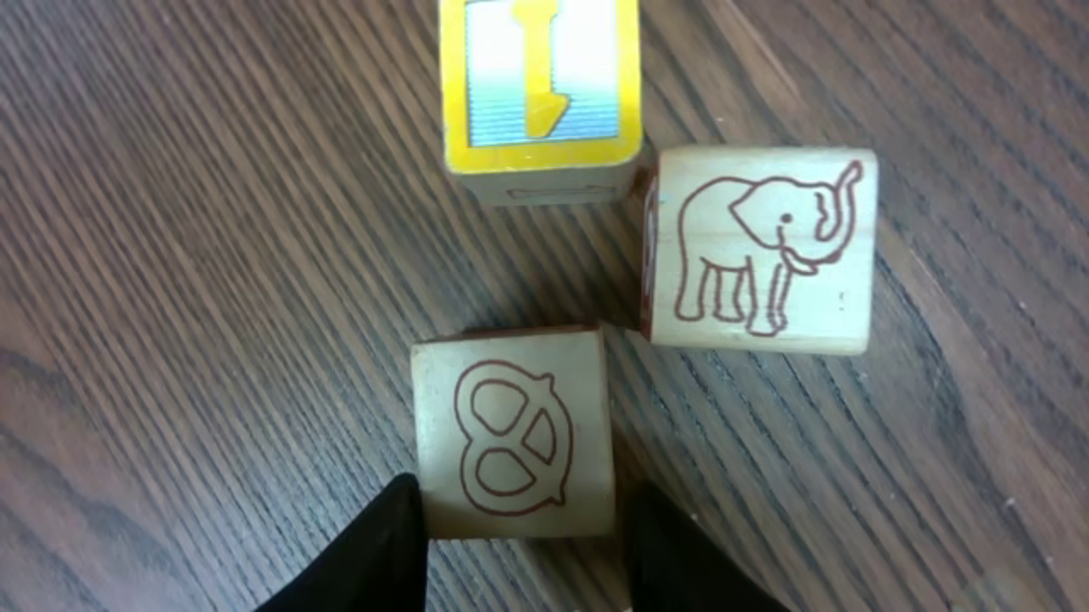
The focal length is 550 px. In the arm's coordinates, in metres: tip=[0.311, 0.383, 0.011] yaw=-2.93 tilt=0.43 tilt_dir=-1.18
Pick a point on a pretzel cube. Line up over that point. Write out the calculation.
Pretzel cube: at (509, 432)
Going straight down, the gripper lands at: (538, 506)
Error right in the picture ≈ -0.004 m
Error up in the picture ≈ 0.015 m
Picture right, in the arm's axes = (cos(yaw), sin(yaw)) = (cos(-2.93), sin(-2.93)) = (-0.978, -0.210)
Picture up, in the arm's axes = (-sin(yaw), cos(yaw)) = (0.210, -0.978)
Move = error right * picture right + error up * picture up = -0.004 * (-0.978, -0.210) + 0.015 * (0.210, -0.978) = (0.007, -0.014) m
New position = tip + move = (0.311, 0.383) + (0.007, -0.014) = (0.318, 0.369) m
Length of the move = sqrt(0.007^2 + (-0.014)^2) = 0.016 m
Lined up before the move (within 0.02 m)? 0.016 < 0.02, so yes
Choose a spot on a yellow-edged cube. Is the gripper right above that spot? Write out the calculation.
Yellow-edged cube: at (543, 85)
Going straight down, the gripper lands at: (538, 506)
Error right in the picture ≈ 0.002 m
Error up in the picture ≈ 0.067 m
Picture right, in the arm's axes = (cos(yaw), sin(yaw)) = (cos(-2.93), sin(-2.93)) = (-0.978, -0.210)
Picture up, in the arm's axes = (-sin(yaw), cos(yaw)) = (0.210, -0.978)
Move = error right * picture right + error up * picture up = 0.002 * (-0.978, -0.210) + 0.067 * (0.210, -0.978) = (0.012, -0.066) m
New position = tip + move = (0.311, 0.383) + (0.012, -0.066) = (0.323, 0.317) m
Length of the move = sqrt(0.012^2 + (-0.066)^2) = 0.067 m
Lined up (within 0.02 m)? 0.067 >= 0.02, so no
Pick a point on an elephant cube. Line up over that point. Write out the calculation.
Elephant cube: at (759, 247)
Going straight down, the gripper lands at: (538, 506)
Error right in the picture ≈ 0.033 m
Error up in the picture ≈ 0.042 m
Picture right, in the arm's axes = (cos(yaw), sin(yaw)) = (cos(-2.93), sin(-2.93)) = (-0.978, -0.210)
Picture up, in the arm's axes = (-sin(yaw), cos(yaw)) = (0.210, -0.978)
Move = error right * picture right + error up * picture up = 0.033 * (-0.978, -0.210) + 0.042 * (0.210, -0.978) = (-0.023, -0.048) m
New position = tip + move = (0.311, 0.383) + (-0.023, -0.048) = (0.288, 0.335) m
Length of the move = sqrt((-0.023)^2 + (-0.048)^2) = 0.053 m
Lined up before the move (within 0.02 m)? 0.053 >= 0.02, so no
